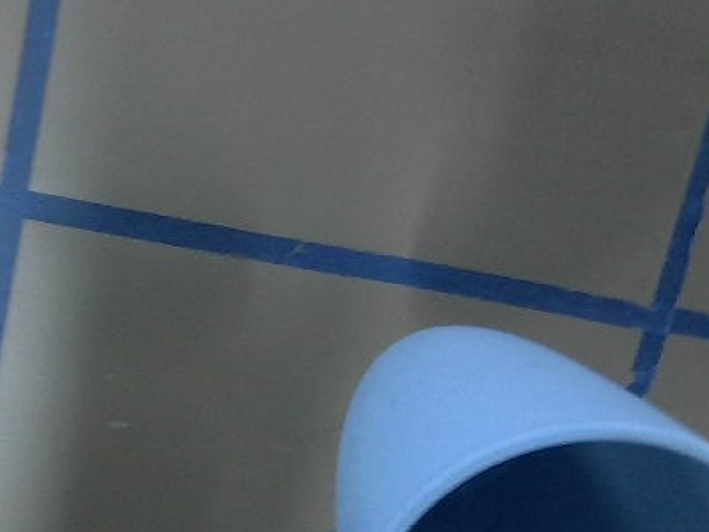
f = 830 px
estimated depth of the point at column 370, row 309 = 11.7 inches
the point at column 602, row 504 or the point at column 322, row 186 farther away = The point at column 322, row 186
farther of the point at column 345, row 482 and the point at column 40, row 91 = The point at column 40, row 91
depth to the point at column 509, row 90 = 11.6 inches
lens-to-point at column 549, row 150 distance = 11.8 inches
